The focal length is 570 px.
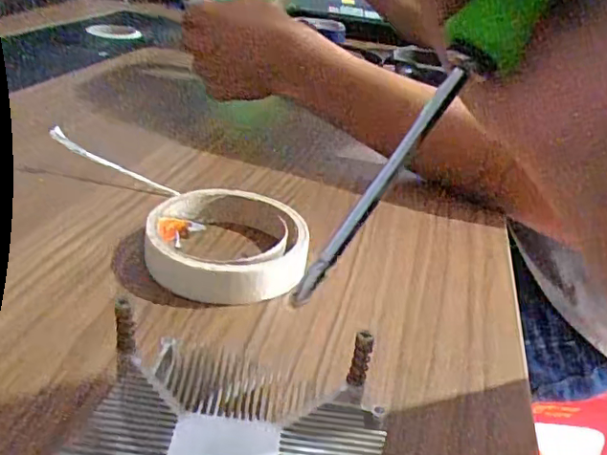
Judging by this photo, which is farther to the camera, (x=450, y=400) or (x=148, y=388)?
(x=450, y=400)

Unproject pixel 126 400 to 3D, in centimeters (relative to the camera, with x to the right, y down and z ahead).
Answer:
(-5.2, 5.1, 17.0)

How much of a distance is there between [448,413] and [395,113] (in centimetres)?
26.2

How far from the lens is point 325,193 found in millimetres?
428

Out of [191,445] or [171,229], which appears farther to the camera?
[171,229]

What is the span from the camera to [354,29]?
38.18 inches

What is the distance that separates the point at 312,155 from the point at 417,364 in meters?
0.277

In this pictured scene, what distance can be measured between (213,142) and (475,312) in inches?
13.07

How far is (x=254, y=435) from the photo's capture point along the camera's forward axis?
164 millimetres

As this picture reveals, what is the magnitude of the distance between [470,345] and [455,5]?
0.595 ft

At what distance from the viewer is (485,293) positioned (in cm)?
33.6

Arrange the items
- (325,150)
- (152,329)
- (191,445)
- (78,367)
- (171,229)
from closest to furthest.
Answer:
(191,445) < (78,367) < (152,329) < (171,229) < (325,150)

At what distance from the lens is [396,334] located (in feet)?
0.953

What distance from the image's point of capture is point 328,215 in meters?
0.413

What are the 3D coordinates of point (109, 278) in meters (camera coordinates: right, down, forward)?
(-0.099, 0.026, 0.293)

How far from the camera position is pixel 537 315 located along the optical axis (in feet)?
2.122

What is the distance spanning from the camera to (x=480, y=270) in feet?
1.166

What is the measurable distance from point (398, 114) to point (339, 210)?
0.093 meters

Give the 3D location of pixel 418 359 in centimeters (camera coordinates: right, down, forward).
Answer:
(5.5, 6.3, 27.3)

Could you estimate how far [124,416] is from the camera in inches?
6.48

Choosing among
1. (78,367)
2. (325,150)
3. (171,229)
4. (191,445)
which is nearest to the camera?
(191,445)

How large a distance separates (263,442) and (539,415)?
70.5 centimetres

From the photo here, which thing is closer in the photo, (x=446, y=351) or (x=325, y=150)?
(x=446, y=351)
